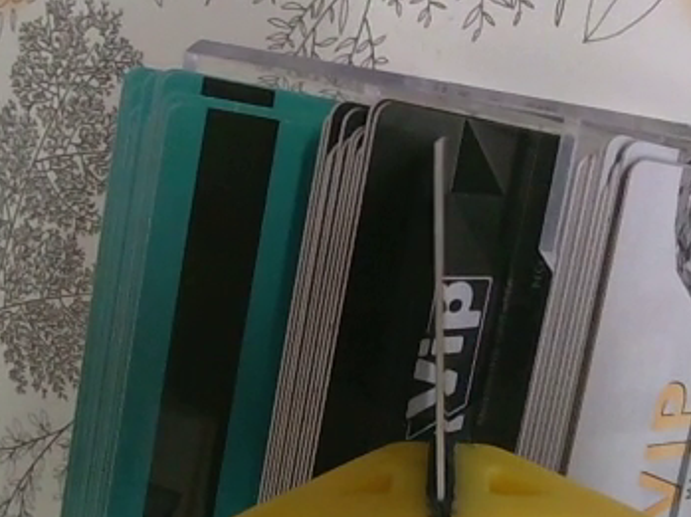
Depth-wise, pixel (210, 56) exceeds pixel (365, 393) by 8.3 centimeters.
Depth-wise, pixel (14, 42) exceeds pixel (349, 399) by 11.8 centimeters.
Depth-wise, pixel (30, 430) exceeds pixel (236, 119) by 12.4 centimeters.
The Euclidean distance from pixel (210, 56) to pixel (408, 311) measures 11.4 centimeters.
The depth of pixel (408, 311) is 12.9 centimeters.
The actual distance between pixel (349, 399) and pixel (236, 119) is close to 4.9 centimeters.
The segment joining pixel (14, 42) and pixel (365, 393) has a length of 18.0 centimeters.
